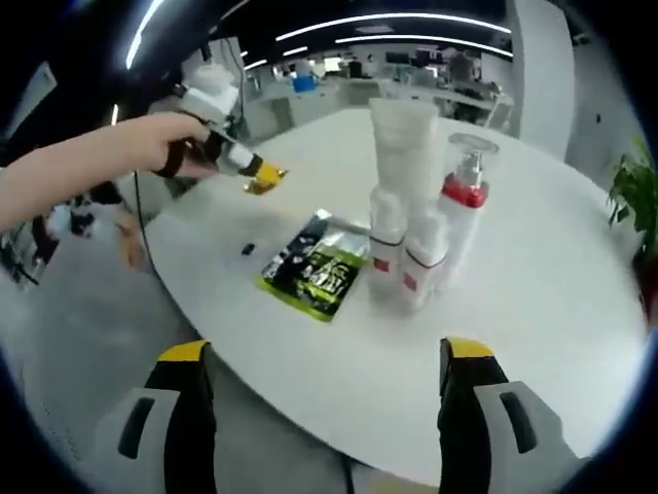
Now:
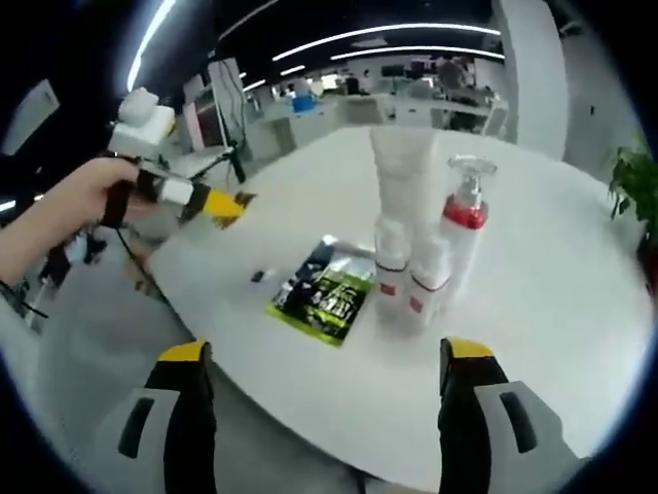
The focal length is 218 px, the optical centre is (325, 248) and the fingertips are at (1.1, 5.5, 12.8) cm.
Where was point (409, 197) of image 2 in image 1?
[407, 171]
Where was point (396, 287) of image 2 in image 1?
[390, 262]
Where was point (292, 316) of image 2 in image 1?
[281, 290]
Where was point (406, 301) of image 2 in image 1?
[400, 278]
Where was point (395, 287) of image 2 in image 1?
[389, 262]
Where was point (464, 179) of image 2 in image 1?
[465, 156]
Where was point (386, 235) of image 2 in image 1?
[381, 208]
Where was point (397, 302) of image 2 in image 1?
[390, 279]
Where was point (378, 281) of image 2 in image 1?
[372, 256]
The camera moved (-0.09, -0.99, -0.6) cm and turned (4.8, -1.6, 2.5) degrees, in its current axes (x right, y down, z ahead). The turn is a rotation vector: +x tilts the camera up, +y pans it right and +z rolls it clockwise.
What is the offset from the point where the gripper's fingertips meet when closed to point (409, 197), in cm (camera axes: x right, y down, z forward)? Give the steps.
Same point in image 1: (407, 171)
Lens distortion: too large to triangulate
Depth ≈ 18.3 cm
Right of the camera ≈ 7.6 cm
Down from the camera ≈ -4.6 cm
Offset = (right, down, depth) − fingertips = (7.6, -4.6, 18.3) − (1.1, 5.5, 12.8) = (6.5, -10.1, 5.5) cm
If I closed now, would that point be between the fingertips? no
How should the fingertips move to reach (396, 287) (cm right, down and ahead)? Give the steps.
Same point in image 1: (390, 262)
Lens distortion: small
With the camera's turn undone = (390, 262) rotated by (-4.8, 1.6, -2.5) degrees = (398, 278)
Shift in y = 278 − 287 = -9 px, too small to triangulate
Depth ≈ 19.4 cm
Right of the camera ≈ 6.6 cm
Down from the camera ≈ 3.7 cm
Offset = (right, down, depth) − fingertips = (6.6, 3.7, 19.4) − (1.1, 5.5, 12.8) = (5.5, -1.8, 6.6) cm
If I closed now, would that point be between the fingertips? no
